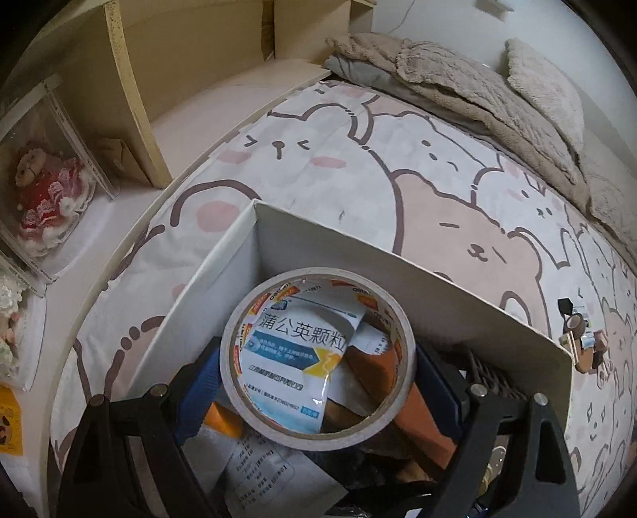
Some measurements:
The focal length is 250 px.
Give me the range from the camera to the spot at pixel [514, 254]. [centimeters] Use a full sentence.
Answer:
The depth of the spot at pixel [514, 254] is 30.2 cm.
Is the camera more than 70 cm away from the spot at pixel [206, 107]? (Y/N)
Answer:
N
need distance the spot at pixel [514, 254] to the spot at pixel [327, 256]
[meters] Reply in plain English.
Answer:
Straight-line distance, the spot at pixel [514, 254] to the spot at pixel [327, 256]: 0.359 m.
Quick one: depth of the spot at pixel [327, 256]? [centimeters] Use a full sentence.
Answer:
The spot at pixel [327, 256] is at a depth of 13.8 cm.
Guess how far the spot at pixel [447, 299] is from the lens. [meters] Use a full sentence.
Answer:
The distance between the lens and the spot at pixel [447, 299] is 0.125 m.
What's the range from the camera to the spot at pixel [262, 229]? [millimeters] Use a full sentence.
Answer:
The z-distance from the camera to the spot at pixel [262, 229] is 139 mm.
